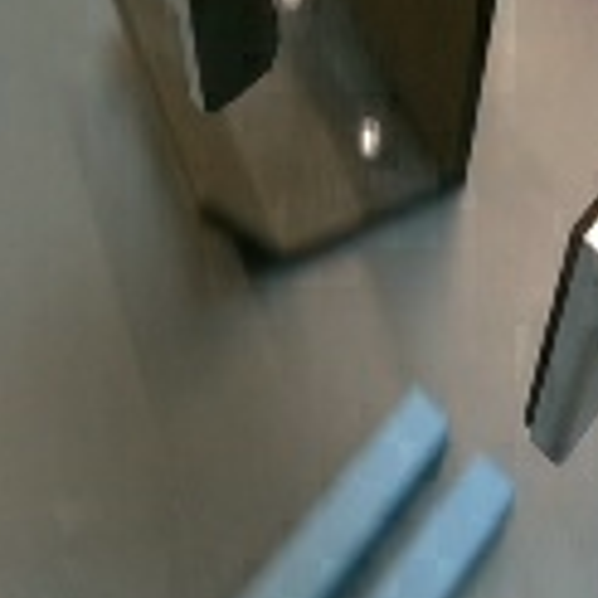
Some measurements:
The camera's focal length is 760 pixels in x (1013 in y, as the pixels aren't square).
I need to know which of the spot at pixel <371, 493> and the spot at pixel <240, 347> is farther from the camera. The spot at pixel <240, 347>.
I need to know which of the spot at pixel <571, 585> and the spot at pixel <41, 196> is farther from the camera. The spot at pixel <41, 196>.
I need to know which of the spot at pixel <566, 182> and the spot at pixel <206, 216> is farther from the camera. The spot at pixel <566, 182>.
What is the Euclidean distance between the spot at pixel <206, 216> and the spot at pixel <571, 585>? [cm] 14.0 cm.
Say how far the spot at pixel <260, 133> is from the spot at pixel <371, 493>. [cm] 12.8 cm.
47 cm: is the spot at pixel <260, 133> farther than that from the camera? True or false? False.
